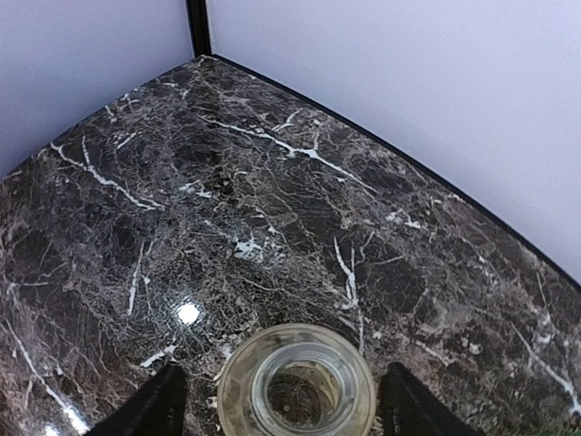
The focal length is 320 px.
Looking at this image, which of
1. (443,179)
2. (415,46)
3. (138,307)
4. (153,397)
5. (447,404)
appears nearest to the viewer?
(153,397)

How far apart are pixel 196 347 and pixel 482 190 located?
406mm

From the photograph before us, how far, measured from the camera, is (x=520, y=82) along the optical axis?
274 mm

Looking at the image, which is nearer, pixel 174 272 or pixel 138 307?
pixel 138 307

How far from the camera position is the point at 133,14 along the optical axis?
1.510 feet

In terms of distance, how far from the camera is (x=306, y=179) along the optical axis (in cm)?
39.6

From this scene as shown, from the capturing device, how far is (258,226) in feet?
1.163

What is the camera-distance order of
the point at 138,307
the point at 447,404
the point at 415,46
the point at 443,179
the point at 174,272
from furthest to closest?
the point at 443,179 > the point at 415,46 > the point at 174,272 > the point at 138,307 > the point at 447,404

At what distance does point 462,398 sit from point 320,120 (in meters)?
0.404

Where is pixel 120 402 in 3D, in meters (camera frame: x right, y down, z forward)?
(-0.156, 0.171, 0.236)

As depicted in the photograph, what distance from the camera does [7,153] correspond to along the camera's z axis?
40.4 cm

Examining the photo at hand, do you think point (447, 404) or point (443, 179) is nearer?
point (447, 404)

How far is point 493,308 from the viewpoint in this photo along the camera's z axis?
0.991 ft

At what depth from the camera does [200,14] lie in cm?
54.7

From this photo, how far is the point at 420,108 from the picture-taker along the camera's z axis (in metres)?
0.394

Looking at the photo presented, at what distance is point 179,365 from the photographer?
0.864 ft

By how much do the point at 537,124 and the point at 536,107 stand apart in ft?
0.068

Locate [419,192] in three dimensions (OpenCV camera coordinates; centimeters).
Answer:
(16.6, -3.3, 39.3)

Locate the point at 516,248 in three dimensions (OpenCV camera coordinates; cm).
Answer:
(29.2, 4.0, 34.7)

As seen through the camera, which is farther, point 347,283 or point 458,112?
point 458,112

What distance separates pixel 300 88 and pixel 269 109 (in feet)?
0.296

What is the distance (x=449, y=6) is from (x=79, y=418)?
57.4 centimetres

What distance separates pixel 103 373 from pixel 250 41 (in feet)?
1.845
